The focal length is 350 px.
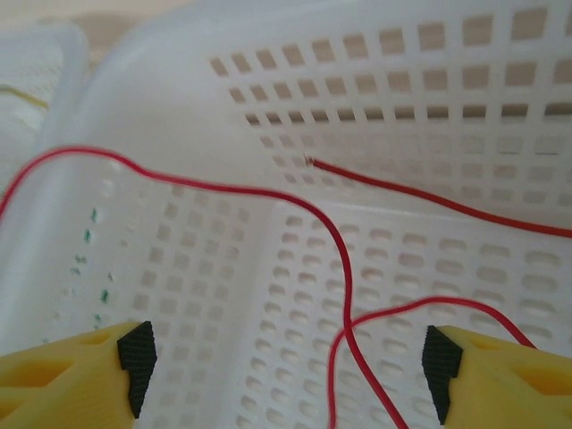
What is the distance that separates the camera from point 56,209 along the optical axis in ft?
0.422

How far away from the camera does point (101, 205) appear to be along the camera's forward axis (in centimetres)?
13.7

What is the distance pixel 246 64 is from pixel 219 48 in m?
0.010

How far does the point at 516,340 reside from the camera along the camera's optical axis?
129mm

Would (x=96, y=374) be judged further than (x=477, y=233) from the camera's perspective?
No

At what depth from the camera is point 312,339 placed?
165 mm

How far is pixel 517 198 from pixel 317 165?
8.1 cm

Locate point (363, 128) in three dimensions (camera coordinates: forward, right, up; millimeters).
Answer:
(131, 29, 32)

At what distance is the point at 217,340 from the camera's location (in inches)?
7.06

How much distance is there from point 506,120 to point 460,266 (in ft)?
0.210

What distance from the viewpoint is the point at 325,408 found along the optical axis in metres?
0.154

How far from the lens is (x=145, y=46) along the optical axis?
13.1cm

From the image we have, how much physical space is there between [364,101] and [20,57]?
0.208 m

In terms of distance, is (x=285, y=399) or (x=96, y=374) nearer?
(x=96, y=374)

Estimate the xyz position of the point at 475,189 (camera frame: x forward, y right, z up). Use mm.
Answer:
(138, 76, 10)

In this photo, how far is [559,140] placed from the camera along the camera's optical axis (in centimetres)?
10.4

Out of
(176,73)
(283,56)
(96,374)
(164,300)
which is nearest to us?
(96,374)
